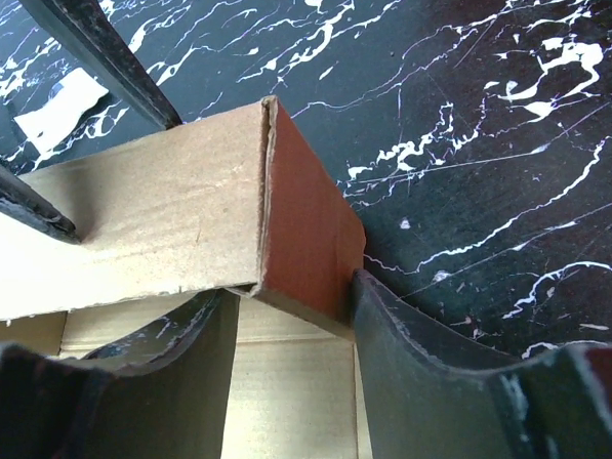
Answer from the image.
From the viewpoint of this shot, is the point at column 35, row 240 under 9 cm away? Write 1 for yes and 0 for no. 0
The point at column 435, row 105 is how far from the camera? 18.8 cm
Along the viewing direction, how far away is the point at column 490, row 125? 17.4 cm
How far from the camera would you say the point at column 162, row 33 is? 30.1 cm
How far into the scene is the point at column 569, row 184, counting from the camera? 15.3 cm
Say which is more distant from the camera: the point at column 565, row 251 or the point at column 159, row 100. the point at column 565, row 251
